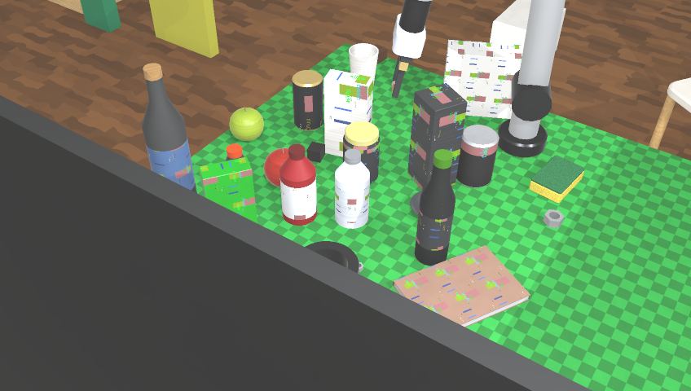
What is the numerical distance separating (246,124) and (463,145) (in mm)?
459

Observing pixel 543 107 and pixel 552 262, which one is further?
pixel 543 107

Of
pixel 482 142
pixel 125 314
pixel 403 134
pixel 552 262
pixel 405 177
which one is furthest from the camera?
pixel 403 134

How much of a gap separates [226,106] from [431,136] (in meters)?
1.577

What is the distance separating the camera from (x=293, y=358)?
1.837 ft

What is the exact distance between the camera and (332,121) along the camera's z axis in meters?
1.449

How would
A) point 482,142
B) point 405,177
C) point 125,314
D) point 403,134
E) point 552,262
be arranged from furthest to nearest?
point 403,134
point 405,177
point 482,142
point 552,262
point 125,314

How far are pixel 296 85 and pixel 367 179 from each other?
13.17 inches

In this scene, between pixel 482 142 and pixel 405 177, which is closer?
pixel 482 142

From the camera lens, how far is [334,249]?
1228 millimetres

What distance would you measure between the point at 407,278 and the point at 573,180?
0.429 m

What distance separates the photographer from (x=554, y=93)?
2835 mm

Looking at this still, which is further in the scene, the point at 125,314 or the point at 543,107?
the point at 543,107

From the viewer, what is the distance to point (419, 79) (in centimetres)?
173.5

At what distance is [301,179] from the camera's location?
1.269 m

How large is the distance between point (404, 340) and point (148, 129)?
0.902 metres

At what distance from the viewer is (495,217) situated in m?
1.363

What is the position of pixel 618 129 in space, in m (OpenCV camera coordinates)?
(1.031, -0.247, 2.650)

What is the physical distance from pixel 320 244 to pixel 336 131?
0.315 meters

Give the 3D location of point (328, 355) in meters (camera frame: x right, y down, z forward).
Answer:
(-0.013, 0.120, 0.526)

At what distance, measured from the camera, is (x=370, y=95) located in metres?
1.400

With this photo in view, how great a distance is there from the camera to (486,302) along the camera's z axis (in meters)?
1.186

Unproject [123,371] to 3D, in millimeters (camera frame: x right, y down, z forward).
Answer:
(-259, 204, 818)
